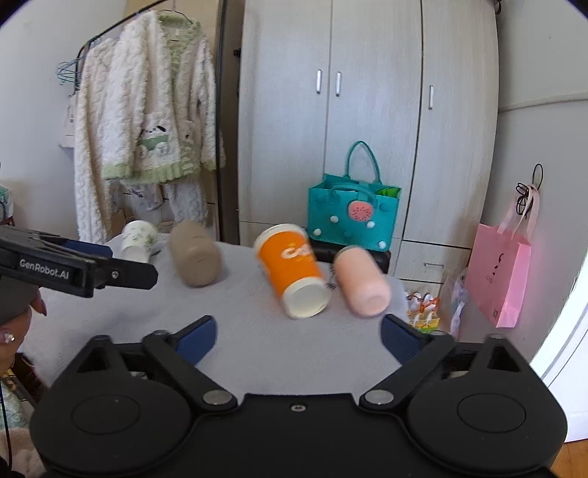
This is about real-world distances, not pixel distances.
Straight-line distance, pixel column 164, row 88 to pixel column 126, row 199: 35.9 inches.
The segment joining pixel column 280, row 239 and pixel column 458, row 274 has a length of 40.1 inches.
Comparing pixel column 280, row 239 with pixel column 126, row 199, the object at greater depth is pixel column 126, row 199.
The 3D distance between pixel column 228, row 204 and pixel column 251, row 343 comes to 47.4 inches.
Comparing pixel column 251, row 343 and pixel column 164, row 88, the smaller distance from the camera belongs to pixel column 251, row 343.
